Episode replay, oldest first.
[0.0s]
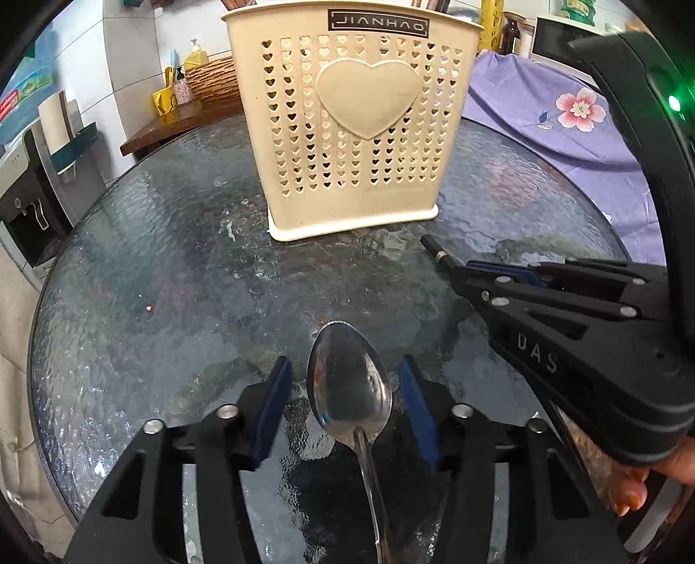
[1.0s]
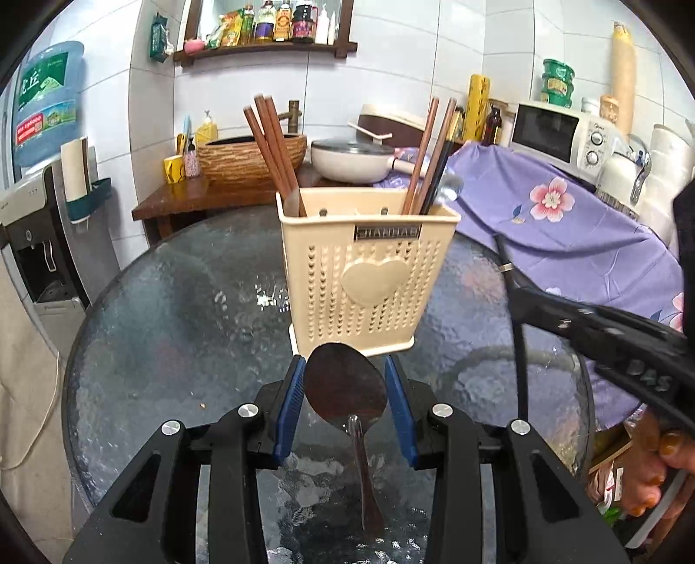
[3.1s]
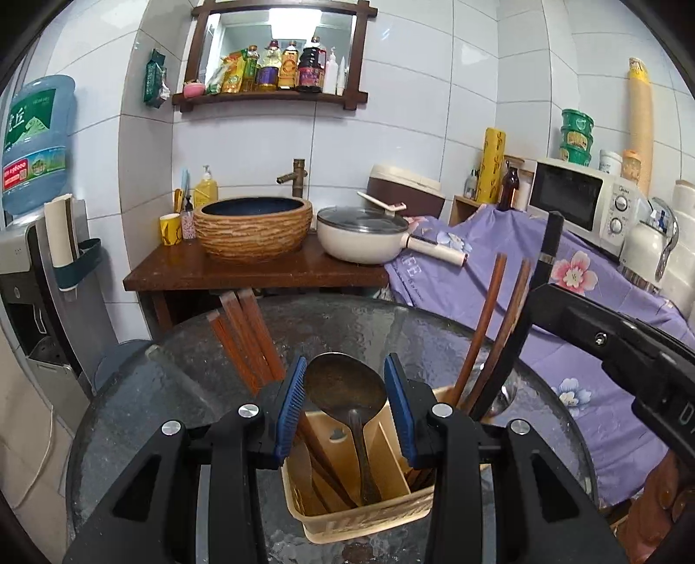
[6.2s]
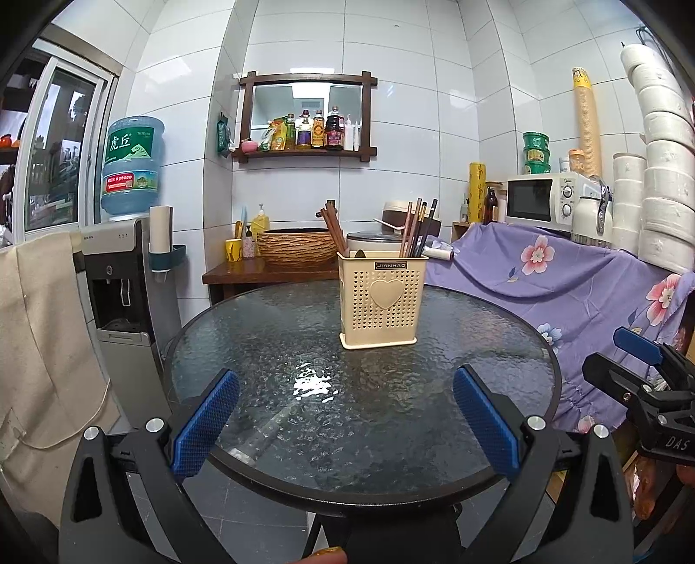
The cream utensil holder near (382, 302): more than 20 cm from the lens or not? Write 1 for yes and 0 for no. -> 1
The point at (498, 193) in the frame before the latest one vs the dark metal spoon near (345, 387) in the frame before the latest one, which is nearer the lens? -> The dark metal spoon near (345, 387) in the frame before the latest one is nearer.
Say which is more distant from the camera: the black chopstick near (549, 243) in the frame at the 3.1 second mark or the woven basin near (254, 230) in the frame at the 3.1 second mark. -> Probably the woven basin.
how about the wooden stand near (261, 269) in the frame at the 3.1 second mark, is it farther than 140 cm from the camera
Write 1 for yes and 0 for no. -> 0
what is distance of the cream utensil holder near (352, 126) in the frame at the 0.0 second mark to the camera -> Estimated at 12.7 cm.
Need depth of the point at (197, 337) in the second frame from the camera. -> The depth is 27.3 cm.
